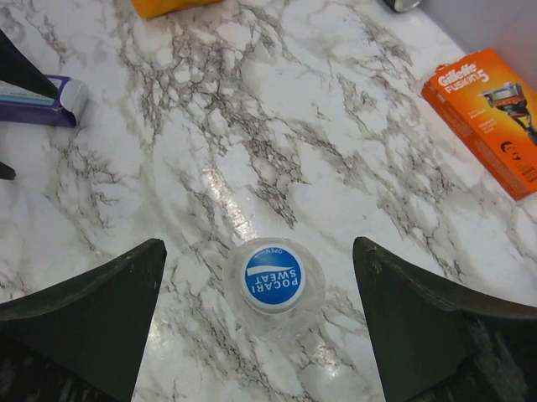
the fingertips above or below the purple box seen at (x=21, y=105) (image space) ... Below
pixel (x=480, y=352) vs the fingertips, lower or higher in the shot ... Lower
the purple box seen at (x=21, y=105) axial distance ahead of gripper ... 26.0 centimetres
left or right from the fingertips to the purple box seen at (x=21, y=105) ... Left
